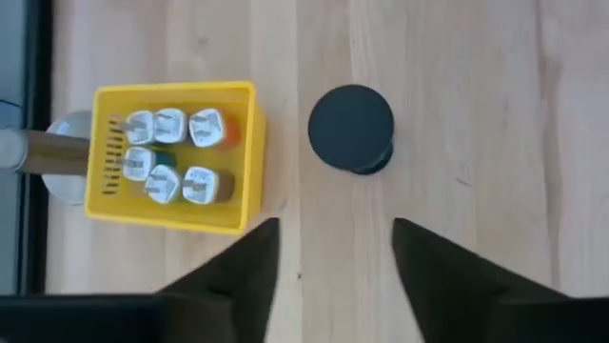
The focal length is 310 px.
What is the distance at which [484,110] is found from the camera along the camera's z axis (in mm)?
226

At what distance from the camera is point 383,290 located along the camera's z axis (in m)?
0.244

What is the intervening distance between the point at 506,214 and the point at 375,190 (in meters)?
0.095

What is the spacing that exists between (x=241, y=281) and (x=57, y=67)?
0.411 metres

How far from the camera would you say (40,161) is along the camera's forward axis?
264mm

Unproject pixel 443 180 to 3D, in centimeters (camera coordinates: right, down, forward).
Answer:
(10.4, 0.4, 23.3)

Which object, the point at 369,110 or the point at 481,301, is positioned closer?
the point at 481,301

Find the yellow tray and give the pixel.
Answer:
[242,157]

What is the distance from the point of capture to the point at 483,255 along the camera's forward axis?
0.738 ft

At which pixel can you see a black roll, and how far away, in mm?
(350, 130), 153 mm

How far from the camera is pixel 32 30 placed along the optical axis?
336 mm

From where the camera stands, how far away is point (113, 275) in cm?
31.8

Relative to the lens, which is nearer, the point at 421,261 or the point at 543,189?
the point at 421,261

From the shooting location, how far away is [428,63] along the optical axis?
9.33 inches

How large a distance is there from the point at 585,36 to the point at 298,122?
212 mm

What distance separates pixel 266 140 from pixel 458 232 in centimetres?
17.1

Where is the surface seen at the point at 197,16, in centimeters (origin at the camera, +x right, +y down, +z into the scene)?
(-10.5, -15.2, 29.4)

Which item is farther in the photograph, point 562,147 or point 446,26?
point 446,26

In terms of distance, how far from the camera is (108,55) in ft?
1.060
